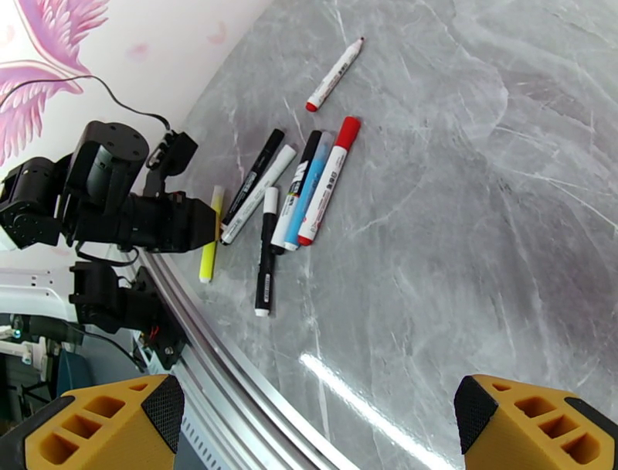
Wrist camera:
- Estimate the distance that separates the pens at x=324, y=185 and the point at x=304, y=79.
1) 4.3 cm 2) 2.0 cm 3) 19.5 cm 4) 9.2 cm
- 3) 19.5 cm
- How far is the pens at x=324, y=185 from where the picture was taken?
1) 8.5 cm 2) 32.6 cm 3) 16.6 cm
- 2) 32.6 cm
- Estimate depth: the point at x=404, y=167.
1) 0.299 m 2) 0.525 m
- 1) 0.299 m
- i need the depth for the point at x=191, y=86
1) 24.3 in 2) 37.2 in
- 1) 24.3 in
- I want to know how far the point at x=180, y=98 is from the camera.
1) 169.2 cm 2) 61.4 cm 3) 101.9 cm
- 2) 61.4 cm
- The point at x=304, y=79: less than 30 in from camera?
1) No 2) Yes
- 2) Yes
